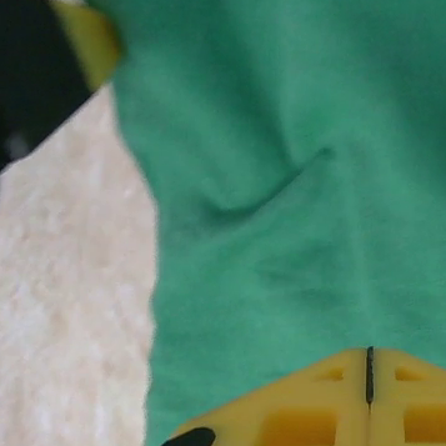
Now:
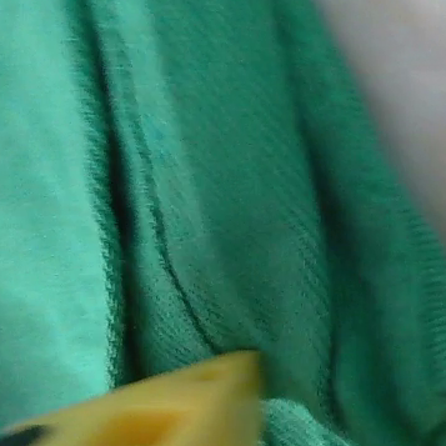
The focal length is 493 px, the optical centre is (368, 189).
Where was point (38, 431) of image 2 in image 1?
on the gripper
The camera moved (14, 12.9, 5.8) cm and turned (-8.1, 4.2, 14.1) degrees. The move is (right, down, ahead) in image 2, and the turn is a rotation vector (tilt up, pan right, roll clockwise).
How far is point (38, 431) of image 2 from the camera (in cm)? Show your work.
In image 1: it moves with the camera, so can't triangulate
Depth ≈ 6.3 cm
